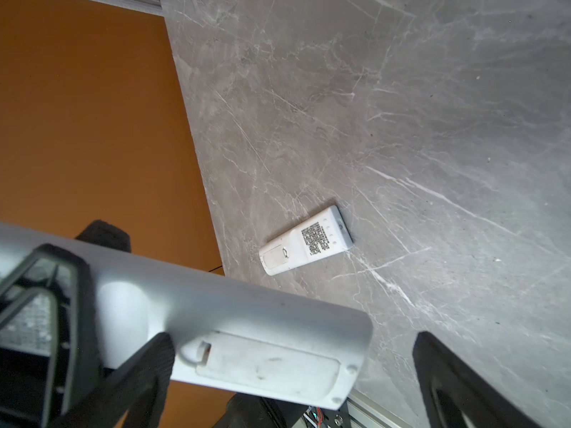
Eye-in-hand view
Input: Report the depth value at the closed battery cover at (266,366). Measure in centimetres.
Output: Around 10.5 centimetres.
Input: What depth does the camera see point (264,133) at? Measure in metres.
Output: 0.349 metres.
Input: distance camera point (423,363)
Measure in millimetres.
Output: About 86 millimetres.
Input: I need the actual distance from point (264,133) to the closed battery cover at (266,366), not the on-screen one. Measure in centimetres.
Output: About 29.9 centimetres apart.
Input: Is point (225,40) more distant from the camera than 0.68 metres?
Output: no
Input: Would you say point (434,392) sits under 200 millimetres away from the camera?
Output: yes
